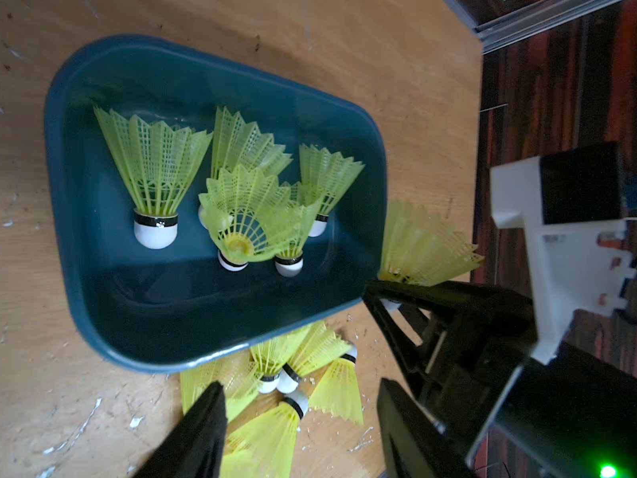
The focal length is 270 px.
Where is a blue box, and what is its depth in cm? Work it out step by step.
Pixel: (162, 311)
Edge pixels: (53, 214), (386, 177)
Apparent size = √((386 − 53)² + (214 − 177)²) = 335 px
Actual size ≈ 24.0 cm
Distance = focal length × actual size ÷ apparent size = 270 × 24.0 ÷ 335 = 19.3 cm
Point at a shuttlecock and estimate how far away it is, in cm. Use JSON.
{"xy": [157, 153], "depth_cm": 15.1}
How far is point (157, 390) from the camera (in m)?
0.21
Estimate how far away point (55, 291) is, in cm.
16.6
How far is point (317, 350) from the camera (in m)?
0.26
